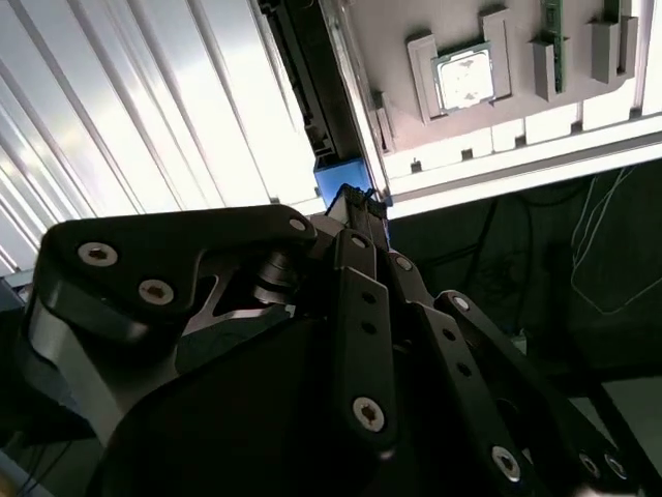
Please compare the surface at (645, 264) and the surface at (504, 356) and say which is nearer to the camera.

the surface at (504, 356)

Estimate, in the real 3D scene, the distance from the surface at (504, 356) to the surface at (177, 157). No need to be exact.

297 millimetres

Is the surface at (177, 157) more distant from the camera than 600 millimetres?

no

From the camera, how far is the surface at (147, 195)? No need to be exact.

349 millimetres

What depth would a depth sensor at the camera report for the surface at (611, 282)? No need to be exact.

1360 millimetres

Of the surface at (463, 55) and the surface at (18, 128), which is a longer way from the camera?

the surface at (18, 128)

What's the as-the-crow-flies distance from the surface at (463, 55) to the surface at (611, 282)? No need to be exact.

1418 millimetres

